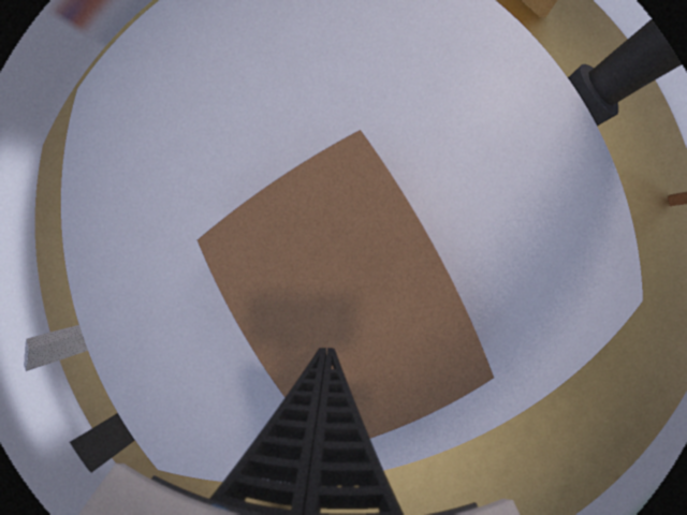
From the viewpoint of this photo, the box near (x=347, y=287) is 16.2 cm away.
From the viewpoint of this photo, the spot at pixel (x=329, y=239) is 16.3 cm away.
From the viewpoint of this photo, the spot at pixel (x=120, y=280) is 24.7 cm away.
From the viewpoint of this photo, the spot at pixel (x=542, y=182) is 18.1 cm away.
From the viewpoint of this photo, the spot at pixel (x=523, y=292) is 18.8 cm away.
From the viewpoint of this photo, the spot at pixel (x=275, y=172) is 21.2 cm away.
